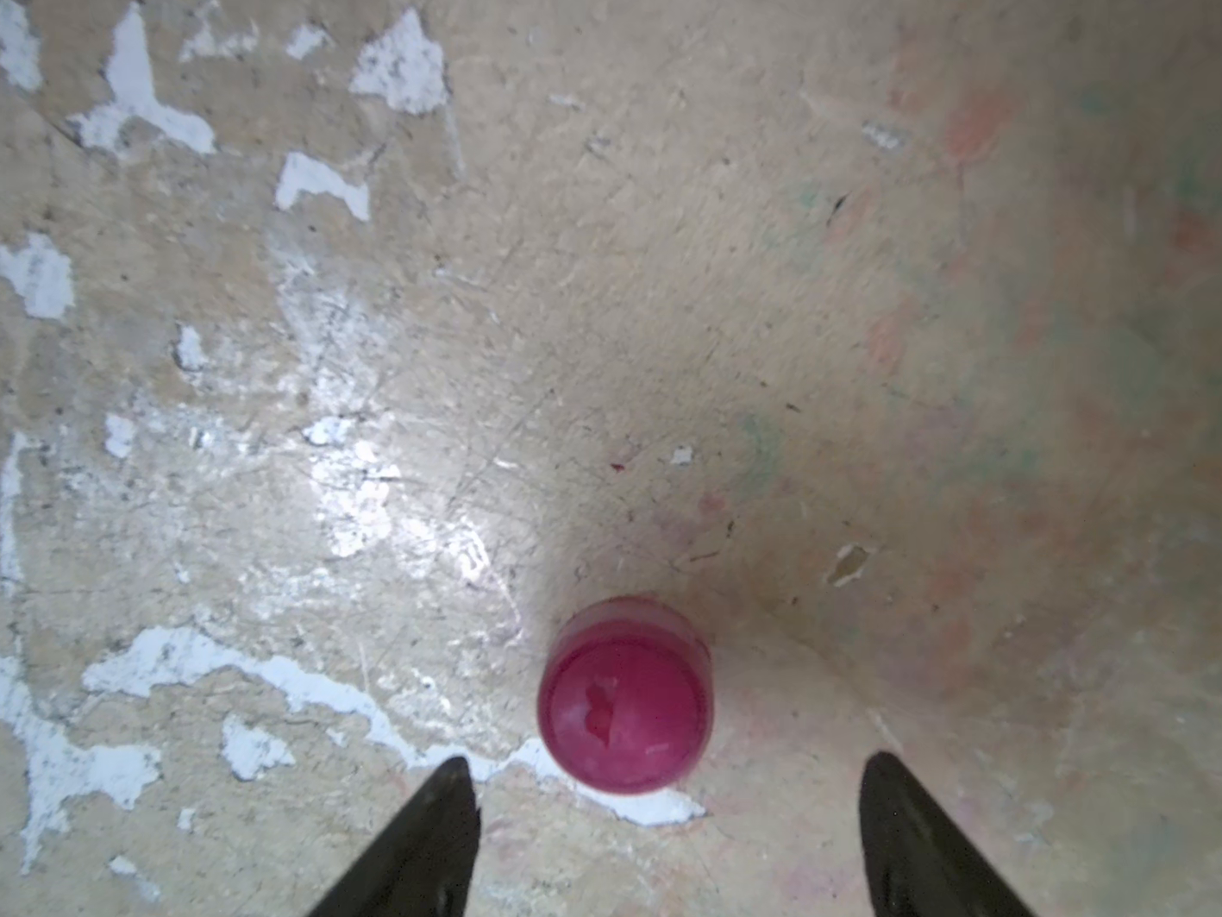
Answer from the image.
I'm curious how wide the round magenta lid is. Measure in m. Just the number. 0.033
What is the true 3D distance from the table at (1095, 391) to the round magenta lid at (623, 699), in m? Just the number. 0.100
Quick one: depth of the table, in m? Just the number. 0.105
